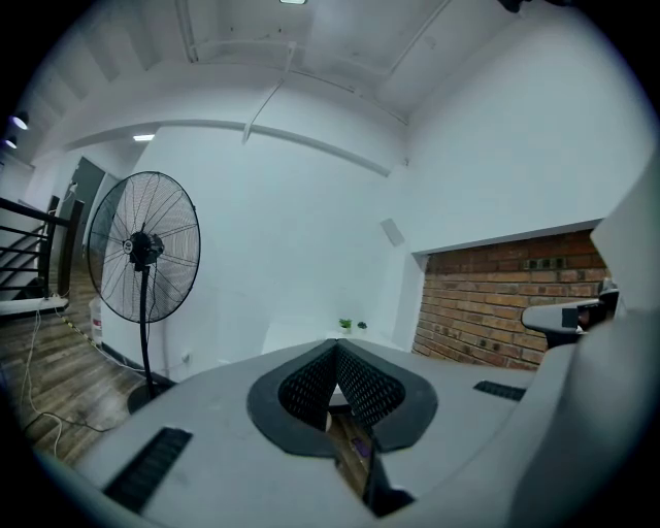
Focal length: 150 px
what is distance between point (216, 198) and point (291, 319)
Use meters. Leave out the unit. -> 0.94
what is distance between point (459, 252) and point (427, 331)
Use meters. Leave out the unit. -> 0.56
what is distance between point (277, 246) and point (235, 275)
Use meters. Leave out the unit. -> 0.32
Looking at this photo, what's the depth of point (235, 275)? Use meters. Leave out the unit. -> 0.86
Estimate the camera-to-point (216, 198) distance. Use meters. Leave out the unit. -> 0.84
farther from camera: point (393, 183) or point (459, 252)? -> point (393, 183)
